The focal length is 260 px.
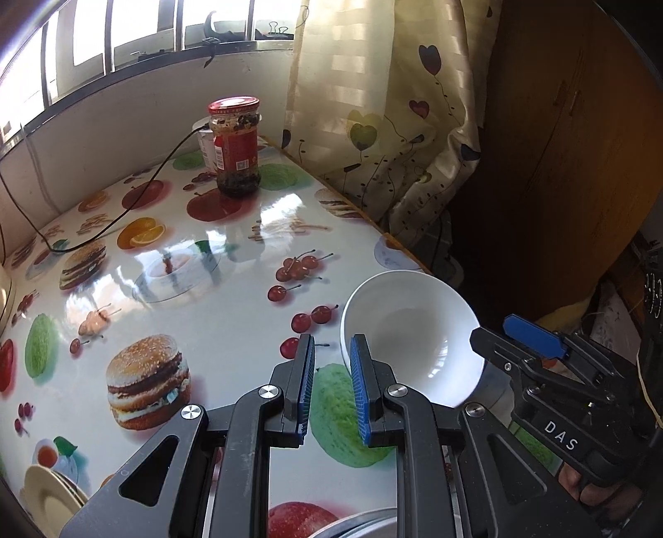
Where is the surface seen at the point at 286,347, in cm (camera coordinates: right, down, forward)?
(-3.6, 6.0, 20.9)

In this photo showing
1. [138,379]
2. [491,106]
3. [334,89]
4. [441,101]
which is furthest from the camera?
[491,106]

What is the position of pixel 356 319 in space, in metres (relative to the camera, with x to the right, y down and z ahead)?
(0.019, 0.029, 0.178)

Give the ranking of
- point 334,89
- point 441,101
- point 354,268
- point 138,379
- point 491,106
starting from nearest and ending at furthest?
point 138,379, point 354,268, point 334,89, point 441,101, point 491,106

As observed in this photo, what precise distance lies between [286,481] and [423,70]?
0.62 m

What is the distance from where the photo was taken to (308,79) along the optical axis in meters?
0.35

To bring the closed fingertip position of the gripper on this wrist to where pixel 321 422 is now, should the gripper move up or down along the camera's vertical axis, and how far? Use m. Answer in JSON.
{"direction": "down", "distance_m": 0.077}

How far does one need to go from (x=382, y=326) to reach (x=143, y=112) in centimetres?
52.4

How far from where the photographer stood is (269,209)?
0.32 metres

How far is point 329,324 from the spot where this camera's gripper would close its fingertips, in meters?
0.10

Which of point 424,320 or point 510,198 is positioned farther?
point 510,198

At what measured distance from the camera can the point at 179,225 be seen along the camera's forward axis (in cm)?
28.6

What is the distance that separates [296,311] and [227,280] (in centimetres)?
7.9

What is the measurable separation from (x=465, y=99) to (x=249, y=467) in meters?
0.49

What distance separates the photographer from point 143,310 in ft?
0.68

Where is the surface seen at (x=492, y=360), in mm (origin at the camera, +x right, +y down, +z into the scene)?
(102, 52, 130)

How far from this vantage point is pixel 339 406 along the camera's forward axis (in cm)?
18.3

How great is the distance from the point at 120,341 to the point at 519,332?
355mm

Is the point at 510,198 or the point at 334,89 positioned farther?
the point at 510,198

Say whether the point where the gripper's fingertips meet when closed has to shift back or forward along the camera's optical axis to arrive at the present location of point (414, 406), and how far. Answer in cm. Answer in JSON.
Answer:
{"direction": "back", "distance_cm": 6.1}

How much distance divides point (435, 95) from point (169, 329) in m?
0.58

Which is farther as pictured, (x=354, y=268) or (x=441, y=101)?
(x=441, y=101)

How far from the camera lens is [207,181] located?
35.6 cm

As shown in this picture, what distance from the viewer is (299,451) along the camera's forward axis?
15.7 centimetres

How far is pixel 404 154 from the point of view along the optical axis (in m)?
0.46

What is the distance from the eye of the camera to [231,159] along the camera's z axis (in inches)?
11.22

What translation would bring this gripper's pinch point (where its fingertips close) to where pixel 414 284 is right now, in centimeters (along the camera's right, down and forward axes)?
(6.9, -2.9, 6.5)
